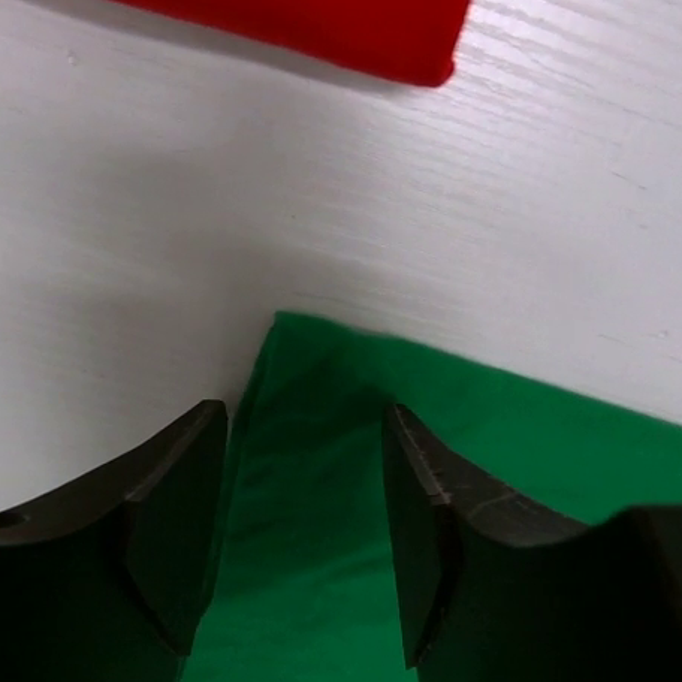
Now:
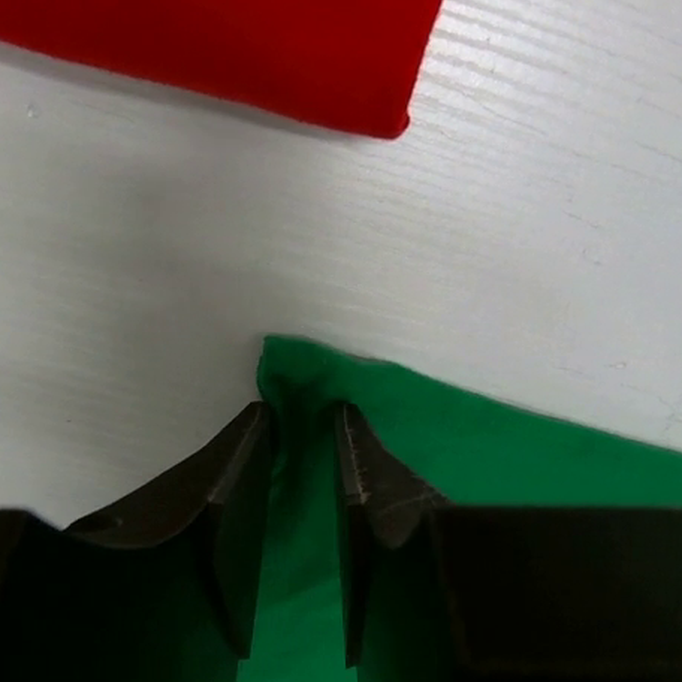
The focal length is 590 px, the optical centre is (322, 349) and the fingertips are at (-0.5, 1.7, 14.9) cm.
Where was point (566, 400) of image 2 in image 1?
[601, 371]
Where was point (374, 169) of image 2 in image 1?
[414, 123]
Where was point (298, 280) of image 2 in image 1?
[323, 244]
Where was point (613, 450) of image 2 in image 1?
[640, 429]
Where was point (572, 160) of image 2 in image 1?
[620, 116]
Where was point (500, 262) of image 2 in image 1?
[540, 223]
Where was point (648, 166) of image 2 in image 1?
out of view
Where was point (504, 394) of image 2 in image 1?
[532, 367]
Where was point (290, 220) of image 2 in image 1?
[320, 178]
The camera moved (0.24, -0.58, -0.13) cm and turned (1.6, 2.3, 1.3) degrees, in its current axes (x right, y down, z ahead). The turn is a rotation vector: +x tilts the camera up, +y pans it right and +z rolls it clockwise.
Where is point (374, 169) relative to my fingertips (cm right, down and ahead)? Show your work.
Match in image 1: (414, 123)
Lens distortion: small
Corrected for the turn = (414, 123) rotated by (-1.6, -2.3, -1.3) degrees = (384, 141)
Shift in y = 141 − 169 = -28 px
Pixels from centre = 141 − 349 = -208 px
Depth = (focal length × move down − pixels from centre × move ahead) / shift = (590 × (-0.58) − (-208) × (-0.13)) / (-28) = (-342.2 − 27.04) / (-28) = -369.24 / (-28) = 13.2 cm
Right of the camera = (x − centre x) × depth / focal length = (374 − 322) × 13.2 / 590 = 1.2 cm
Down from the camera = (y − centre y) × depth / focal length = (169 − 349) × 13.2 / 590 = -4.0 cm
From the fingertips = (right, down, depth) − fingertips = (1.2, -4.0, 13.2) − (-0.5, 1.7, 14.9) = (1.7, -5.7, -1.7) cm
Between the fingers? no
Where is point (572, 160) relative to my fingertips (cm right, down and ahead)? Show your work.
Match in image 1: (620, 116)
Lens distortion: small
Corrected for the turn = (620, 116) rotated by (-1.6, -2.3, -1.3) degrees = (583, 133)
Shift in y = 133 − 160 = -27 px
Pixels from centre = 133 − 349 = -216 px
Depth = (focal length × move down − pixels from centre × move ahead) / shift = (590 × (-0.58) − (-216) × (-0.13)) / (-27) = (-342.2 − 28.08) / (-27) = -370.28 / (-27) = 13.7 cm
Right of the camera = (x − centre x) × depth / focal length = (572 − 322) × 13.7 / 590 = 5.8 cm
Down from the camera = (y − centre y) × depth / focal length = (160 − 349) × 13.7 / 590 = -4.4 cm
From the fingertips = (right, down, depth) − fingertips = (5.8, -4.4, 13.7) − (-0.5, 1.7, 14.9) = (6.3, -6.1, -1.2) cm
Between the fingers? no
